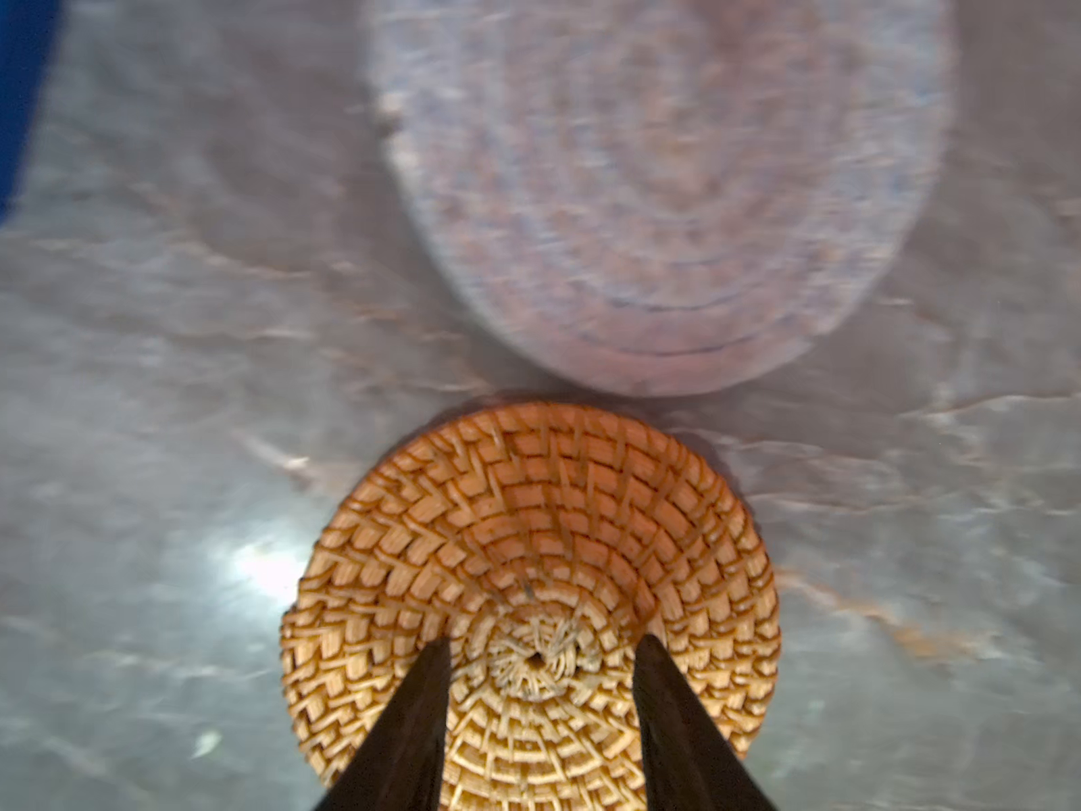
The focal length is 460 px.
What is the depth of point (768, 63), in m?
0.082
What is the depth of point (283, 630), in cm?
9.5
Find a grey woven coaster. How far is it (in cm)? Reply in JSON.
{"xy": [658, 197], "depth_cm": 8.5}
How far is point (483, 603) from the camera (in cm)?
9.4
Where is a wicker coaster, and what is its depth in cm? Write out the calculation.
Position in the image: (532, 561)
Edges: (292, 606), (779, 606)
Apparent span = 779 - 292 = 487 px
Actual span ~ 10.3 cm
Distance from the camera = focal length * actual span / apparent span = 460 * 10.3 / 487 = 9.7 cm
